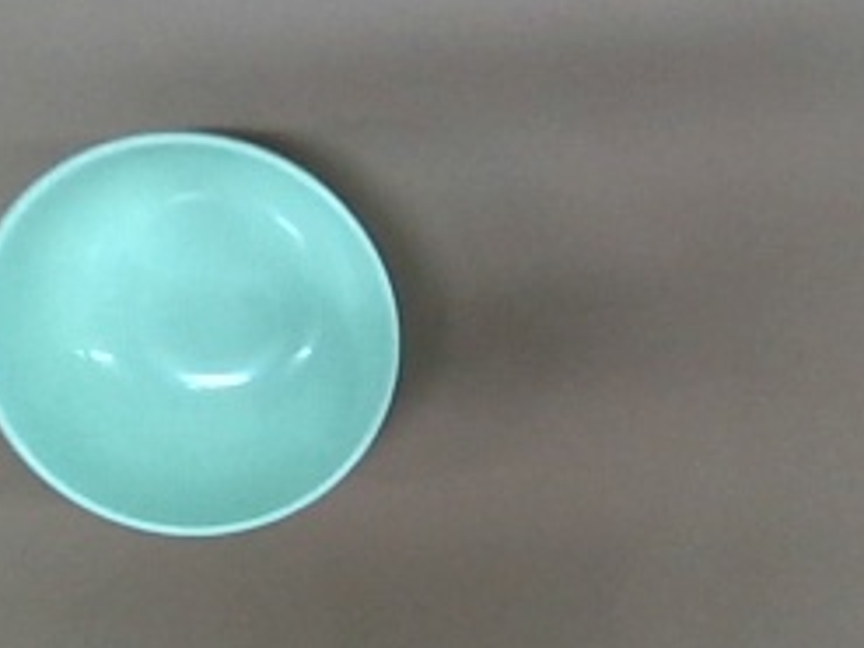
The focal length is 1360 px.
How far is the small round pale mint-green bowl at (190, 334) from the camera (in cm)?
45.6
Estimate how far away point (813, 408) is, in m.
0.49
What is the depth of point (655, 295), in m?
0.48
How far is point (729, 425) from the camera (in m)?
0.49
